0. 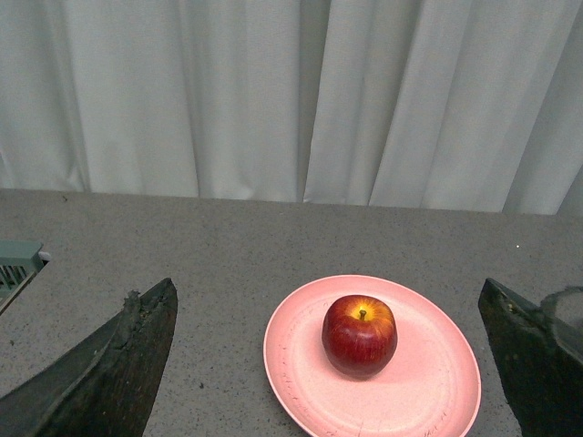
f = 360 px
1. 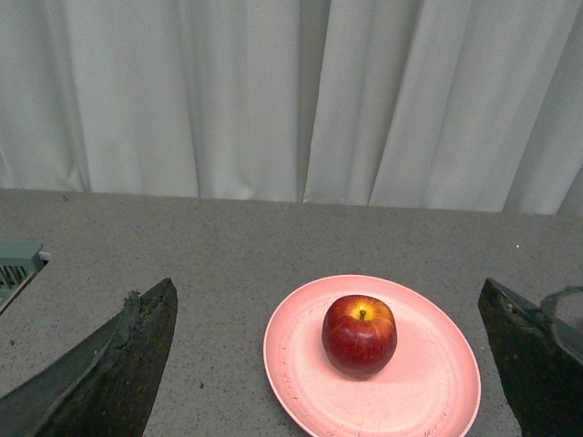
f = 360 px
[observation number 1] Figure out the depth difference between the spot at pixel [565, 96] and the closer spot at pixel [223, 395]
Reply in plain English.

Subtracting the depth of the spot at pixel [223, 395] from that of the spot at pixel [565, 96] gives 23.8 cm.

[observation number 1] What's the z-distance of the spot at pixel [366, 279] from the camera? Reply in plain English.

Judging by eye, the spot at pixel [366, 279] is 48.1 cm from the camera.

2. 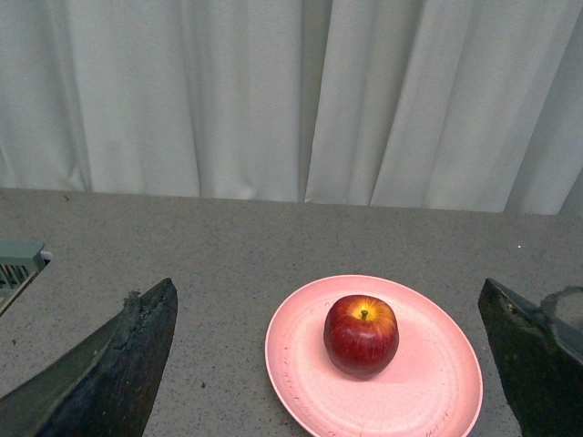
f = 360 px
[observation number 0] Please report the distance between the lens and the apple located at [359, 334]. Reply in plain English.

The distance from the camera to the apple located at [359, 334] comes out to 34.8 cm.

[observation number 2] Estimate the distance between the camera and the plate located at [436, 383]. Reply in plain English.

The photo places the plate located at [436, 383] at a depth of 38.1 cm.

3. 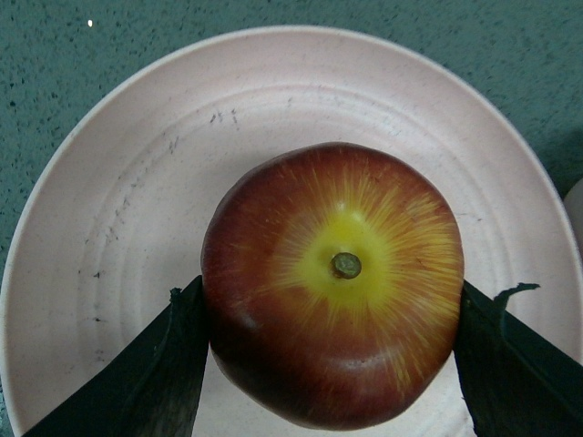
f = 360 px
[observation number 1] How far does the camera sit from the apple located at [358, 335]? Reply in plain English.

From the lens, the apple located at [358, 335] is about 34.8 cm away.

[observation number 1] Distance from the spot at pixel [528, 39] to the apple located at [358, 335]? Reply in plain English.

The actual distance between the apple located at [358, 335] and the spot at pixel [528, 39] is close to 52.4 cm.

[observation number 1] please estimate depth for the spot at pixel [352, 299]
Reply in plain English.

The camera is separated from the spot at pixel [352, 299] by 38.3 cm.

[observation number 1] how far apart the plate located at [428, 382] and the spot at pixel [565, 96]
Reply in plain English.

The 3D distance between the plate located at [428, 382] and the spot at pixel [565, 96] comes to 54.3 cm.

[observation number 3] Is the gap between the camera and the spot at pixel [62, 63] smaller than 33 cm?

Yes

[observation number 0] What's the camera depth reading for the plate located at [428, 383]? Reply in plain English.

The plate located at [428, 383] has a depth from the camera of 38.2 cm.

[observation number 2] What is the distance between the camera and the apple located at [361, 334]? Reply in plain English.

The camera is separated from the apple located at [361, 334] by 34.8 cm.

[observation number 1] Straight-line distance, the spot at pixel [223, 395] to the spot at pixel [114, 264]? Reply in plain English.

Going straight from the spot at pixel [223, 395] to the spot at pixel [114, 264] covers 27.4 cm.

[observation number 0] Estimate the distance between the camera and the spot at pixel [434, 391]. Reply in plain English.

The photo places the spot at pixel [434, 391] at a depth of 37.5 cm.

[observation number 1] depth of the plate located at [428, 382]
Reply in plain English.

The estimated depth of the plate located at [428, 382] from the camera is 38.3 cm.

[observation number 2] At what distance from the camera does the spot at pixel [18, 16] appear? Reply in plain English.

Looking through the camera, the spot at pixel [18, 16] is about 54.0 cm away.

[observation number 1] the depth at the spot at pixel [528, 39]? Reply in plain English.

The spot at pixel [528, 39] lies at roughly 54.4 cm from the camera.

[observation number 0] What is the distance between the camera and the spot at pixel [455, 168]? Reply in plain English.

Measured from the camera, the spot at pixel [455, 168] is 66.2 cm away.

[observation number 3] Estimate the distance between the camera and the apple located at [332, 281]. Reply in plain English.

From where the picture was taken, the apple located at [332, 281] is about 8.4 cm away.

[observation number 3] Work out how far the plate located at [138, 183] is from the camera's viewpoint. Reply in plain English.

The distance from the camera to the plate located at [138, 183] comes out to 15.4 cm.

